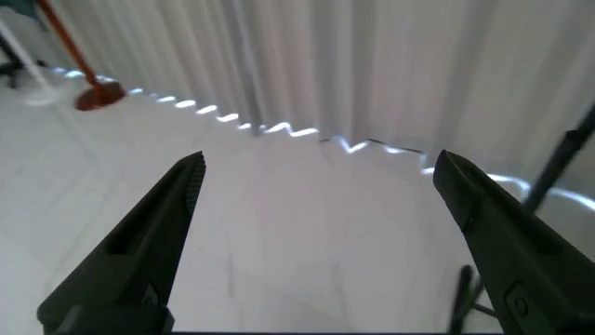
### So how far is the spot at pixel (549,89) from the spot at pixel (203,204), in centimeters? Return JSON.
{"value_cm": 142.4}

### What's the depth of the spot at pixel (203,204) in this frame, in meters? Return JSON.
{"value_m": 1.415}

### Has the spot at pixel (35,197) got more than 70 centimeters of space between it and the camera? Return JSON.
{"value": true}

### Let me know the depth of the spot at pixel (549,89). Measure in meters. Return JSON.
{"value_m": 1.008}

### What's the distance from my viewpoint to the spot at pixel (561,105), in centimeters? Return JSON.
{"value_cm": 101.3}

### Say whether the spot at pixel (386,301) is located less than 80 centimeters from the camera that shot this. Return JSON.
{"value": false}

